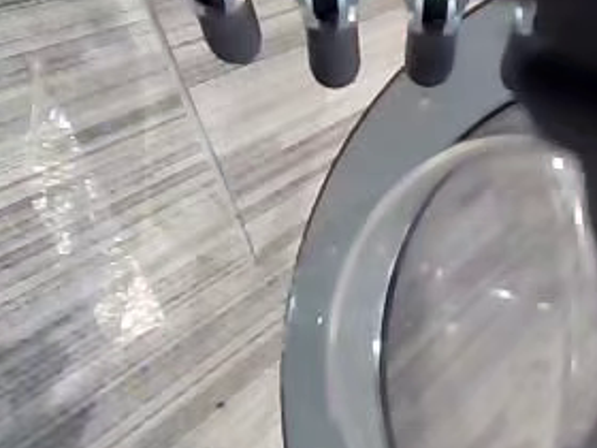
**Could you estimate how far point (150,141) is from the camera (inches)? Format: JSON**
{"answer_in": 25.1}

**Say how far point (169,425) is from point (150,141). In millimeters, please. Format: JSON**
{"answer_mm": 269}

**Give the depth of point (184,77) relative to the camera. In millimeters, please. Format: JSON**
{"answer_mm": 652}

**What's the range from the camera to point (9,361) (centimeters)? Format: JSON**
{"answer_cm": 57.9}

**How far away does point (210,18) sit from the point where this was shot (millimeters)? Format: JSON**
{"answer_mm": 147}

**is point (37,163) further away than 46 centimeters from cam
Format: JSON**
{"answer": true}

